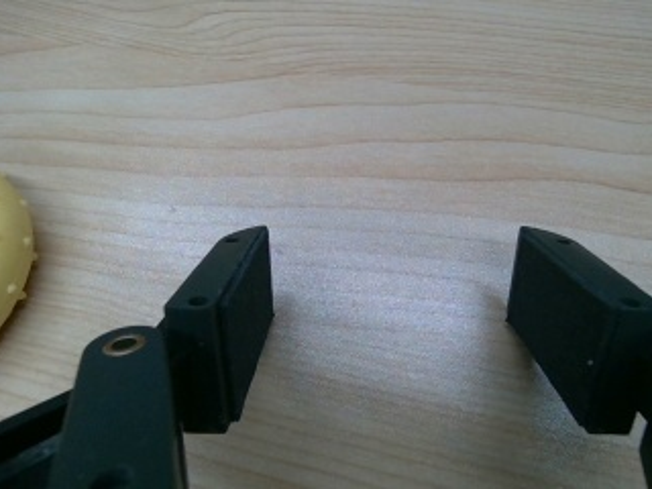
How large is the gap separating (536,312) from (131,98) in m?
0.136

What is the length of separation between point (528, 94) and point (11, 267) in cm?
15.1

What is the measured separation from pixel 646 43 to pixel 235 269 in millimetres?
167

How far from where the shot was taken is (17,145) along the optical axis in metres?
0.140

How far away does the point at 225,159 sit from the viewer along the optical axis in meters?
0.133

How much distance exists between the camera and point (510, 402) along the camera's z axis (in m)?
0.095

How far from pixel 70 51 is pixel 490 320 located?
0.542ft

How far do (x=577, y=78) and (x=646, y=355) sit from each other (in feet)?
0.374

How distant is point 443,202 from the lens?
121 mm

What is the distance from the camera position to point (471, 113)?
13.7 cm

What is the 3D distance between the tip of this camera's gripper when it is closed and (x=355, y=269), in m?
0.009

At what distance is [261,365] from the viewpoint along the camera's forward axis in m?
0.102

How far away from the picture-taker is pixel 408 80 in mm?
145

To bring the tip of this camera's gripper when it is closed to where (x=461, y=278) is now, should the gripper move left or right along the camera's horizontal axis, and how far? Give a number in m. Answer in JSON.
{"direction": "right", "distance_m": 0.018}

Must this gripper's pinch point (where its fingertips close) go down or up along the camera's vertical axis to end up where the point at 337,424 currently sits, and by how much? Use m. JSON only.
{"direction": "down", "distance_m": 0.032}

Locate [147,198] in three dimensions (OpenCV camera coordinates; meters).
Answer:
(-0.050, -0.013, 0.127)

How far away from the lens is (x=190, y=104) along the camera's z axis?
145 mm

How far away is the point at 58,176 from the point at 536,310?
132mm

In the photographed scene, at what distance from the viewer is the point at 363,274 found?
112mm

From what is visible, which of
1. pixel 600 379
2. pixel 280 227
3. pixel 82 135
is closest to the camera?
pixel 600 379

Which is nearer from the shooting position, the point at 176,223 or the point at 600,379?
the point at 600,379

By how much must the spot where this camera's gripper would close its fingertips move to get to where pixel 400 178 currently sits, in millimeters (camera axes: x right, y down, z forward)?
(5, -25, 14)

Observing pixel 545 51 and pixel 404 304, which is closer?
pixel 404 304

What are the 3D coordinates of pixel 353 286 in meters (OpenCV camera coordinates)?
(0.007, 0.010, 0.110)

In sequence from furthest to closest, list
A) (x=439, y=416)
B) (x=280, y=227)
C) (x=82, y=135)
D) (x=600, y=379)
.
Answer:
(x=82, y=135) > (x=280, y=227) > (x=439, y=416) > (x=600, y=379)

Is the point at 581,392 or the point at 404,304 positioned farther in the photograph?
the point at 404,304

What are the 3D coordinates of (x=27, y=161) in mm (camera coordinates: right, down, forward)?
(-88, -24, 136)
